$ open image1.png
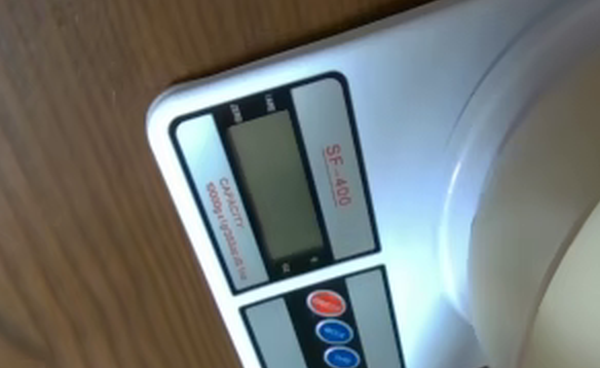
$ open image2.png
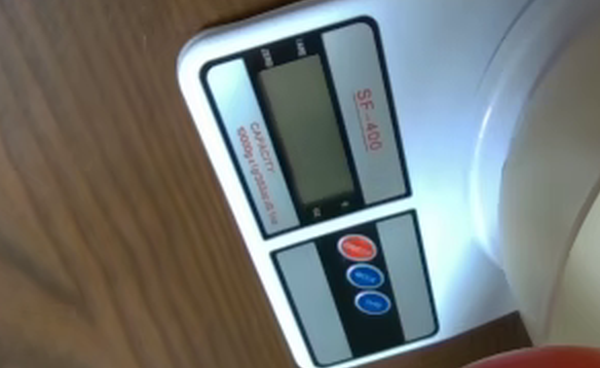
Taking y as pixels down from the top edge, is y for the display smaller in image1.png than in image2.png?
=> no
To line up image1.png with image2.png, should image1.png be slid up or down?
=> up
